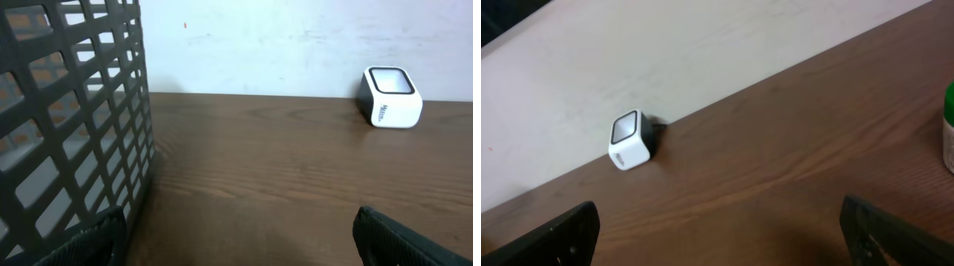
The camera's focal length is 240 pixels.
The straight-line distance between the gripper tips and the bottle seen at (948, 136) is 0.231 m.
